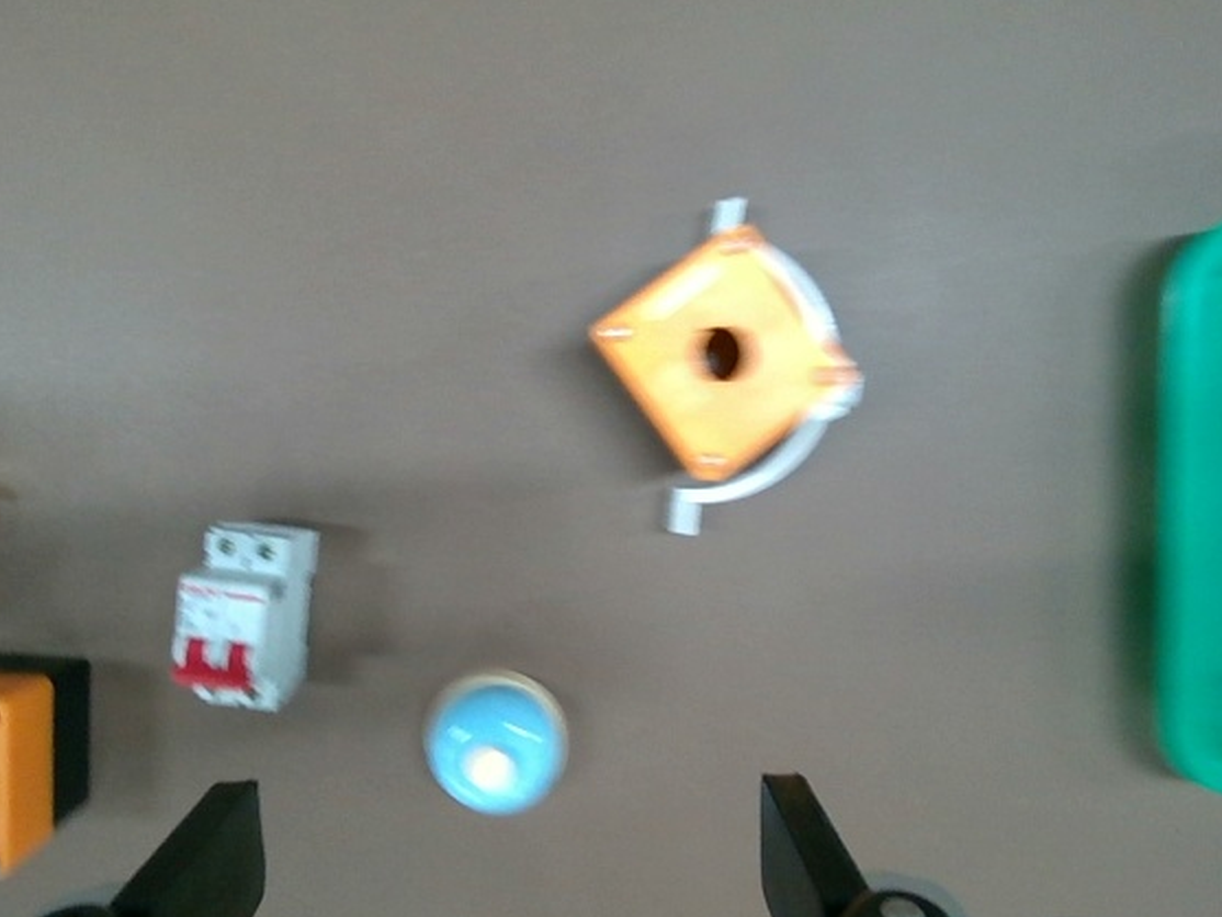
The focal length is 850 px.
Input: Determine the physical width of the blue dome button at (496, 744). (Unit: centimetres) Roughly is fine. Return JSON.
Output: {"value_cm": 7}
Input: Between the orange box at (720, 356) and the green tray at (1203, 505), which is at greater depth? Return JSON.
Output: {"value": "green tray"}
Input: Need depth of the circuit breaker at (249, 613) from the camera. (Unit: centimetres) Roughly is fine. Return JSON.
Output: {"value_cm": 35}
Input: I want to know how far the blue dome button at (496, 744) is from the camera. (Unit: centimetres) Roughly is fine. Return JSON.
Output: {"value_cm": 38}
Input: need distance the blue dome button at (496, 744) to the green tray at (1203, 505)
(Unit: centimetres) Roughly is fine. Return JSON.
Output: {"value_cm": 35}
